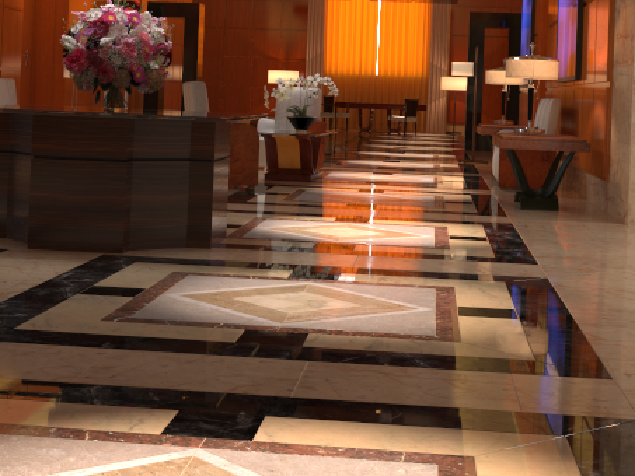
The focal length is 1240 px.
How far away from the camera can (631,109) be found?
925cm

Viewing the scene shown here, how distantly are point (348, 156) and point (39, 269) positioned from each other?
41.4ft

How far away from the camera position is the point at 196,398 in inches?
142

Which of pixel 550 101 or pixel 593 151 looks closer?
pixel 593 151

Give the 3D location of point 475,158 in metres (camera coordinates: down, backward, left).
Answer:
(-1.22, -19.09, -2.43)

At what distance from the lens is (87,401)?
3.53m

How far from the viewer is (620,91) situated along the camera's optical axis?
9809 mm

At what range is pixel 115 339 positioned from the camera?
4.39 m

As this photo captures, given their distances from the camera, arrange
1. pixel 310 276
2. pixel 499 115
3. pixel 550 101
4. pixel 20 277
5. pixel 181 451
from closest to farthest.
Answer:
pixel 181 451 < pixel 20 277 < pixel 310 276 < pixel 550 101 < pixel 499 115

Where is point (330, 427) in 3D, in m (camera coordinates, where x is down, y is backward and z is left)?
(0.49, -3.37, -0.03)

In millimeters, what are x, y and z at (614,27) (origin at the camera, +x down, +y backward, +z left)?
(-1740, -10180, -2460)

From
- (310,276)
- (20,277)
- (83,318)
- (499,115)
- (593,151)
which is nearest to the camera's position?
(83,318)

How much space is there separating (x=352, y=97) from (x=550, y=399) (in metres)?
30.3

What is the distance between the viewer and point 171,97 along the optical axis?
2606 centimetres

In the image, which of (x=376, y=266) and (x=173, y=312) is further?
(x=376, y=266)

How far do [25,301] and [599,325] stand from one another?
2301 mm

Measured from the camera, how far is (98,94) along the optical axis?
699cm

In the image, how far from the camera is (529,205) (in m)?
10.3

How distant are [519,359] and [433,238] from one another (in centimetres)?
360

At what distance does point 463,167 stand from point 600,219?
6.82 m

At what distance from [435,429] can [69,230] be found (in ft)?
11.9

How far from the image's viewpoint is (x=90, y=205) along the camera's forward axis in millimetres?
6584

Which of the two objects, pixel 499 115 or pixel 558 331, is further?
pixel 499 115
